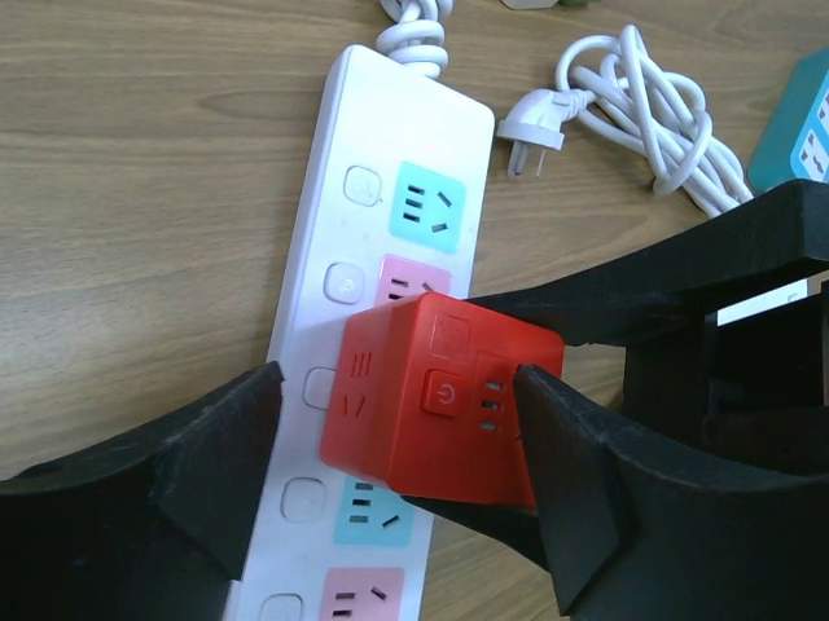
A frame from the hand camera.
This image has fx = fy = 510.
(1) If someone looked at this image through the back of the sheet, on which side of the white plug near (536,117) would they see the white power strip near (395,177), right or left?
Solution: Right.
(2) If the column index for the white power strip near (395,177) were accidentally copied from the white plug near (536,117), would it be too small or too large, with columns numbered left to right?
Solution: Too large.
